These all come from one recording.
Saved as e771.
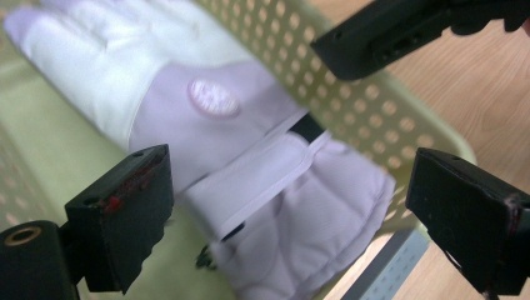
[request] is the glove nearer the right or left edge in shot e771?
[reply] Left.
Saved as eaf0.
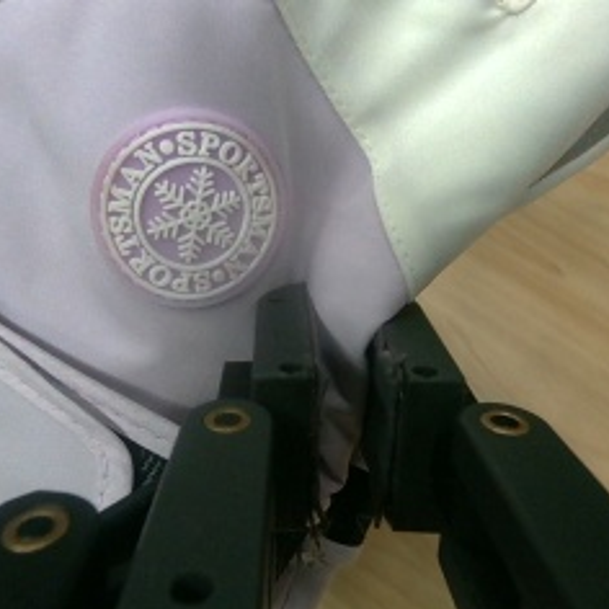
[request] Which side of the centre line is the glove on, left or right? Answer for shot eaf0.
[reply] Left.
